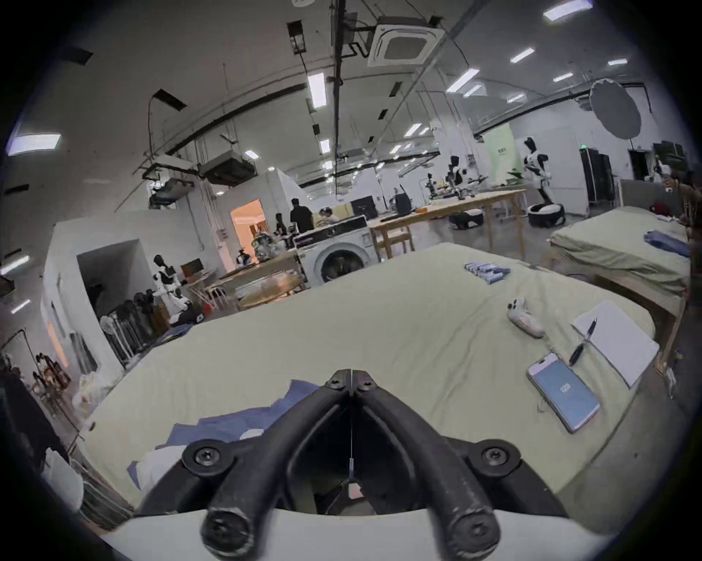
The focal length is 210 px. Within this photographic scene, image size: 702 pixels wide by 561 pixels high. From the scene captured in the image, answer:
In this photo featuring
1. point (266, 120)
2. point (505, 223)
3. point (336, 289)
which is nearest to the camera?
point (336, 289)

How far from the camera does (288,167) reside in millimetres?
7708

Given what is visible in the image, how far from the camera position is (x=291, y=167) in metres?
7.719

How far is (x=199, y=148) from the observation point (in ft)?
14.576

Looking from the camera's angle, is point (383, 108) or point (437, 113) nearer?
point (437, 113)

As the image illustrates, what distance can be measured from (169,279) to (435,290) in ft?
14.246

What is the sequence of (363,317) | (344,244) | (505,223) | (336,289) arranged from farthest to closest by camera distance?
(505,223), (344,244), (336,289), (363,317)

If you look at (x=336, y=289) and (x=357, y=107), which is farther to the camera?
(x=357, y=107)

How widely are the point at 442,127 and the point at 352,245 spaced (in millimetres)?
6322

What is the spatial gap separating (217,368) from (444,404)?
691mm

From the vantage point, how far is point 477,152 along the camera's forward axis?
4.981 meters

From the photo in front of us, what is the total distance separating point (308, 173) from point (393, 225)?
7802 millimetres

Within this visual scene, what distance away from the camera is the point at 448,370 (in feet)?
1.135

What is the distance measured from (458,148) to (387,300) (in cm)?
686.9

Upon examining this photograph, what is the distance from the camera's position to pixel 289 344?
24.54 inches

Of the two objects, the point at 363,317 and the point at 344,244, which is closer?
the point at 363,317

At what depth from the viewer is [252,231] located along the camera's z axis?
6.320 m

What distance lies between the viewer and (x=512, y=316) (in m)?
0.378

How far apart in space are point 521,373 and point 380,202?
28.155ft

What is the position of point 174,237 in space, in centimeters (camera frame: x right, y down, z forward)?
(-494.5, -121.6, 435.3)

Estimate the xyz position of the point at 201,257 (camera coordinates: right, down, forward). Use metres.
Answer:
(-4.611, -0.710, 5.330)

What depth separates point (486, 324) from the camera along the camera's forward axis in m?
0.416

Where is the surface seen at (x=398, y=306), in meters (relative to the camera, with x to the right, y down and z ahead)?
(0.151, 0.082, 0.649)
